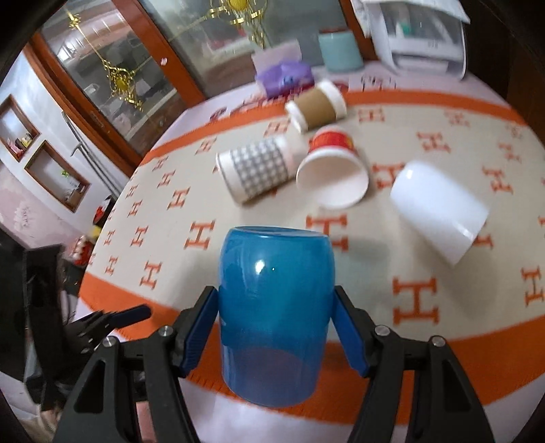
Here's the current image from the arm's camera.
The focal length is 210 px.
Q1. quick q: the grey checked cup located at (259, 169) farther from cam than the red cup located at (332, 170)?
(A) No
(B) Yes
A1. (B)

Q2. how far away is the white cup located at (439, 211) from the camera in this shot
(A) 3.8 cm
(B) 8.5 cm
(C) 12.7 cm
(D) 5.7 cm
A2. (C)

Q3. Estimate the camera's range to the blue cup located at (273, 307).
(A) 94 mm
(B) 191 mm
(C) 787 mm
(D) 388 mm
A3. (A)

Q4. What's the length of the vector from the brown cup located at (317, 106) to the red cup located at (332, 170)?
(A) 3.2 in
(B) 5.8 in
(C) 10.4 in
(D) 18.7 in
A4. (B)

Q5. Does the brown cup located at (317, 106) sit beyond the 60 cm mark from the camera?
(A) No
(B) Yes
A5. (A)

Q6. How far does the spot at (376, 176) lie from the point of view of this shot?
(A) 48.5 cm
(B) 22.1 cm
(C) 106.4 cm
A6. (B)

